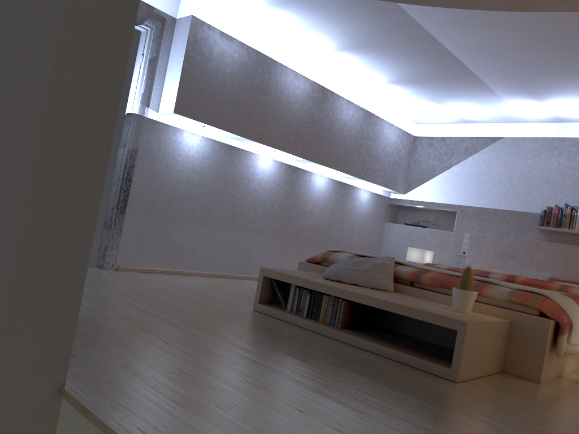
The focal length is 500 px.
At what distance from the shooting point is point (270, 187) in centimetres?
537

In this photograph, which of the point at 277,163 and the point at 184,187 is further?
the point at 277,163

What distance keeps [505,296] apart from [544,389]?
59 centimetres

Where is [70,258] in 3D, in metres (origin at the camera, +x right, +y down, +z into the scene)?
(-0.66, 0.12, 1.50)

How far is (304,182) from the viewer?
18.9 feet

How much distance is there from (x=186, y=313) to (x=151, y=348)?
2.76 feet

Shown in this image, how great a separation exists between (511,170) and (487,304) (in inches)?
136

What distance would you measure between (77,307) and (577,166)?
5661mm

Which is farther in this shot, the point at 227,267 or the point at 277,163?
the point at 277,163

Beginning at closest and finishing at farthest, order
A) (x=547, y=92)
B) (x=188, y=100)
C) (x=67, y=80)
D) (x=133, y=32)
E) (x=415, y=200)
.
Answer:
(x=67, y=80) → (x=133, y=32) → (x=188, y=100) → (x=547, y=92) → (x=415, y=200)

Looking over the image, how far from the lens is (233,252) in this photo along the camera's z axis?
510 centimetres

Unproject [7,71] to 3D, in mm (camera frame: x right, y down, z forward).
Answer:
(-931, -481, 1655)

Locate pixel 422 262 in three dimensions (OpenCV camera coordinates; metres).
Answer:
(1.62, 0.55, 6.09)

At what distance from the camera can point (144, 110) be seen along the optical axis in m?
4.18

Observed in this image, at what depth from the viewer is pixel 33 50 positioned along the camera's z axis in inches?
60.0

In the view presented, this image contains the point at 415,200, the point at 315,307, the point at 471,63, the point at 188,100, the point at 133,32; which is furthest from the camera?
the point at 415,200

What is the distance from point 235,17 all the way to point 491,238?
12.7 feet

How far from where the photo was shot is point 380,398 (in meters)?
2.00

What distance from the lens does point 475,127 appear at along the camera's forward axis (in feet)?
21.1

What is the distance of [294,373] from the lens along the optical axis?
213 cm

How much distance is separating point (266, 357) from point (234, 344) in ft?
0.69

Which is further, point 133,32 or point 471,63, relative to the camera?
point 471,63

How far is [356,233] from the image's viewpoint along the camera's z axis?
663 cm
